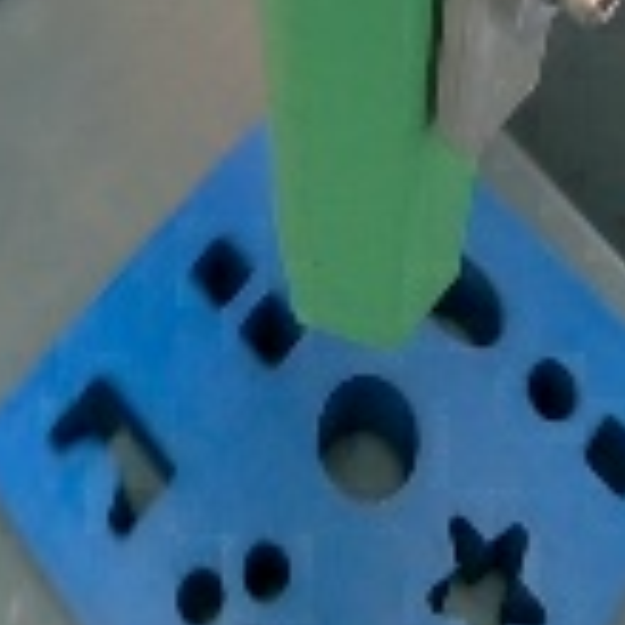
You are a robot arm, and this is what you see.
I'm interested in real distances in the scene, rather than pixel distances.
Distance of the spot at 173,480 relative to the spot at 593,167? Roughly is fine.
Approx. 24 cm
What's the difference between how far the spot at 593,167 is and how far the spot at 116,497 is from the camera? Roughly is fine.
Approx. 8 cm
How far does the spot at 173,480 lie from the point of view of this shot? Roughly is fine.
Approx. 37 cm
Can you see whether the spot at 59,82 or the spot at 485,593 is farther from the camera?
The spot at 59,82
how far is it the spot at 485,593 to the spot at 474,383
Roughly is fine.
Approx. 7 cm
